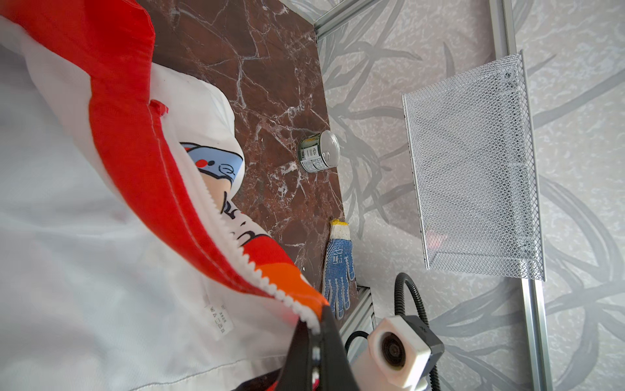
the tin can at (320,151) est. width: 9.1 cm
depth of the tin can at (320,151): 43.2 cm
3D distance between the tin can at (320,151) and the blue dotted glove at (339,273): 29.2 cm
